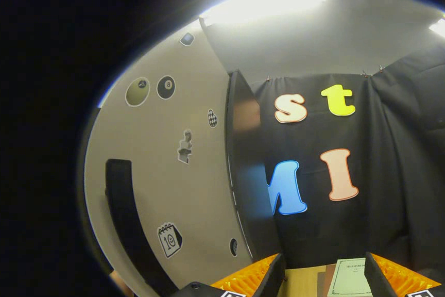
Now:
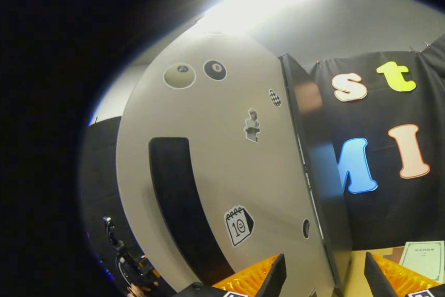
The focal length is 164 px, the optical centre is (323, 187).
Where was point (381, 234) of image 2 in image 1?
[313, 253]
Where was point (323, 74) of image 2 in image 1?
[269, 93]
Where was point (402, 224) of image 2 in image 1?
[333, 243]
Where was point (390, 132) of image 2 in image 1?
[322, 156]
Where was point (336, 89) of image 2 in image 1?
[277, 110]
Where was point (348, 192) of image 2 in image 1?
[278, 213]
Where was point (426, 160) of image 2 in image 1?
[355, 183]
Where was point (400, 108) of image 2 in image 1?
[335, 132]
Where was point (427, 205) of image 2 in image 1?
[357, 225]
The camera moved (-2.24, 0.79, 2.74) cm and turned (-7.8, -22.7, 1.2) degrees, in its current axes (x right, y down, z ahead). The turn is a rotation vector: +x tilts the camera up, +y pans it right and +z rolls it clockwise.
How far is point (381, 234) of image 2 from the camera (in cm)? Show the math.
In image 1: (313, 253)
Lens distortion: too large to triangulate
Depth ≈ 81.7 cm
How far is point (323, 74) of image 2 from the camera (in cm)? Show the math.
In image 1: (269, 93)
Lens distortion: too large to triangulate
Depth ≈ 79.0 cm
